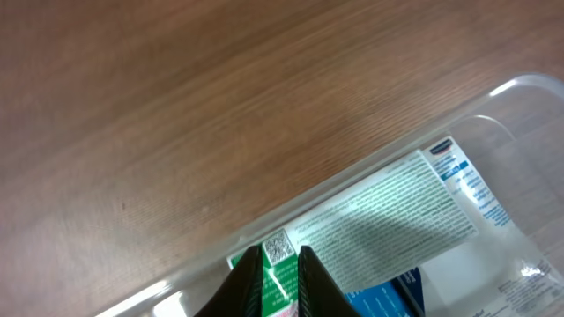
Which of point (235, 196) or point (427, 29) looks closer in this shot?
point (235, 196)

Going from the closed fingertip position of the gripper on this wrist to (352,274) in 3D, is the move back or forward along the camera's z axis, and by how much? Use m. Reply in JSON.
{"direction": "forward", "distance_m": 0.047}

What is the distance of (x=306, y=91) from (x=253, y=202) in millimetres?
98

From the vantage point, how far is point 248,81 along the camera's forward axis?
0.236 metres

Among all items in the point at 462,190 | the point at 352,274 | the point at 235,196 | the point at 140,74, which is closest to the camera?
the point at 352,274

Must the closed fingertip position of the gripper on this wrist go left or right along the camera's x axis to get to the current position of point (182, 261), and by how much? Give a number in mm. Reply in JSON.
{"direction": "left", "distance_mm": 71}

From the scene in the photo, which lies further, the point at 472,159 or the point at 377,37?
the point at 377,37

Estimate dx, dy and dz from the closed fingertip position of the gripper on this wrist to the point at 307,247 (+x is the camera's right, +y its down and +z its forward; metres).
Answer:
(0.009, -0.006, -0.007)

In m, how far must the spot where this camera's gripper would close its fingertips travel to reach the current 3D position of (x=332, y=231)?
0.057

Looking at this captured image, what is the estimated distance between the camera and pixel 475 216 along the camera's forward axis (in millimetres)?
164

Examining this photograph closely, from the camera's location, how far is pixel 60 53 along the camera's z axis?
0.811ft

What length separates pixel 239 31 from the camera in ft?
0.809

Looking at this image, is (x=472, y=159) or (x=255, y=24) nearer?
(x=472, y=159)

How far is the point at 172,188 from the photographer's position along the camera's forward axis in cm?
21.8

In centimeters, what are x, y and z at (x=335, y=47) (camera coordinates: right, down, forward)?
(4.4, -9.4, 24.0)

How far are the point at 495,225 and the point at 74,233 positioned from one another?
284 millimetres

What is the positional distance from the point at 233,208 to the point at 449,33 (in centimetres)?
23.0

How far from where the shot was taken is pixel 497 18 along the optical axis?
0.242 m

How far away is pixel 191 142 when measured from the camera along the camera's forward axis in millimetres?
226

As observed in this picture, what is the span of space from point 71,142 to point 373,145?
24.1 centimetres

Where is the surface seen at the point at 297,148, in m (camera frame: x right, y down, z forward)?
(0.011, -0.008, 0.223)

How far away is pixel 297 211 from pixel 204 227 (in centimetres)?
6.9

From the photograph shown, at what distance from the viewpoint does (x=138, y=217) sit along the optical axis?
0.214m

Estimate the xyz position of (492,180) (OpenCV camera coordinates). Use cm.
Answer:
(15.8, 1.6, 21.3)

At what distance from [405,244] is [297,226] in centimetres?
5.7

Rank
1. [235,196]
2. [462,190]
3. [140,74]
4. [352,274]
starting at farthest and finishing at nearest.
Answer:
[140,74] → [235,196] → [462,190] → [352,274]

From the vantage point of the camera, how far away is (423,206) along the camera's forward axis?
0.150 metres
